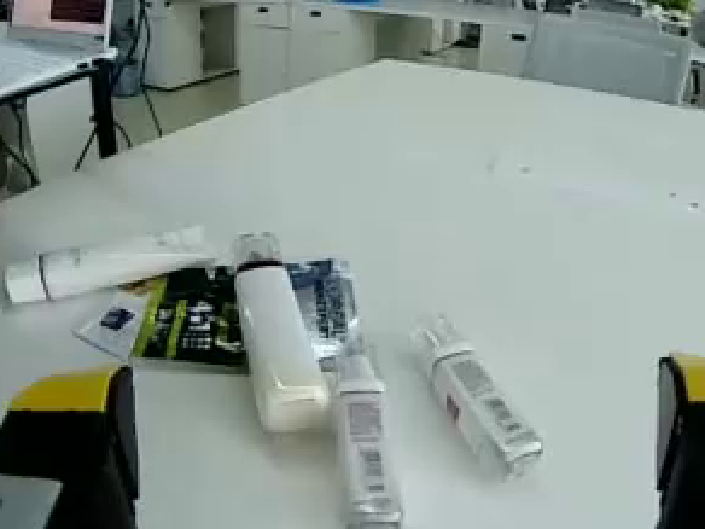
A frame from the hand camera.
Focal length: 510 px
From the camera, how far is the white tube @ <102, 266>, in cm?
37.7 cm.

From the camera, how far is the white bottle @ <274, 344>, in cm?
28.9 cm.

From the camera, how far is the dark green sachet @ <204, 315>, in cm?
36.6 cm.

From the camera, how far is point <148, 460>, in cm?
25.8 cm.

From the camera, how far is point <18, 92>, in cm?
47.6 cm.

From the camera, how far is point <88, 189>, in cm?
53.8 cm.

